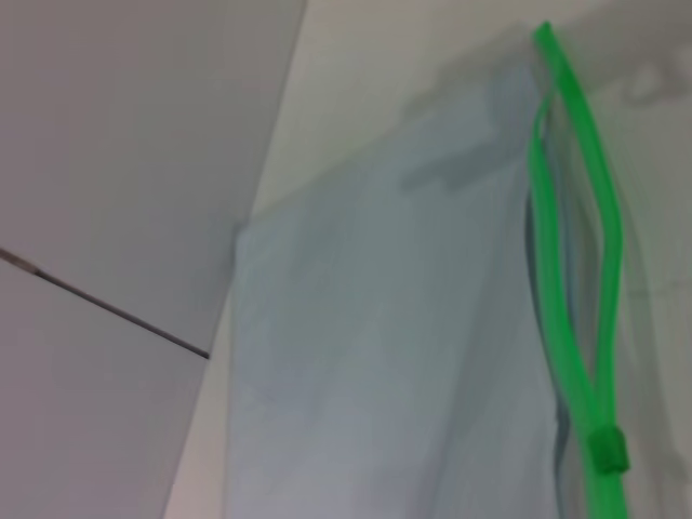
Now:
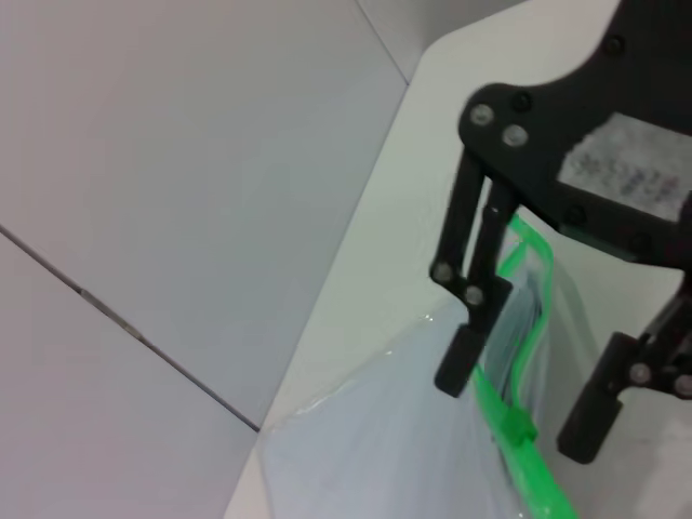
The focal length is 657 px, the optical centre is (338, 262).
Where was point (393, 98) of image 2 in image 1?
out of view
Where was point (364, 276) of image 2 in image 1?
[301, 165]
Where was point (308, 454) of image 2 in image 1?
[262, 372]
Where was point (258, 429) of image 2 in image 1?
[207, 354]
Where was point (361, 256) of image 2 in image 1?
[296, 144]
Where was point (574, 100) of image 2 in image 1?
moved
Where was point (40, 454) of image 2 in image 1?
out of view
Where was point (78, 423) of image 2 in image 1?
out of view
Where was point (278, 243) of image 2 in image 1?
[194, 142]
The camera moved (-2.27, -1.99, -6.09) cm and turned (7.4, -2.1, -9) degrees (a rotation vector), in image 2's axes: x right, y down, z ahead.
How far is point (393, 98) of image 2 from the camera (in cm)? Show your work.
Match in image 1: out of view, so can't triangulate
Depth ≈ 64.8 cm
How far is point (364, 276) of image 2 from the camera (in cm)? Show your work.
Match in image 1: (301, 165)
Lens distortion: small
Corrected for the turn = (301, 165) rotated by (-7.4, 2.1, 9) degrees = (334, 248)
Parallax in x = 334 - 364 = -30 px
Pixels from centre = 334 - 338 = -4 px
Depth = (focal length · move right - pixels from centre · move ahead) / parallax = (657 · (-2.27) - (-4) · (-6.09)) / (-30) = (-1491.39 - 24.36) / (-30) = -1515.75 / (-30) = 50.5 cm
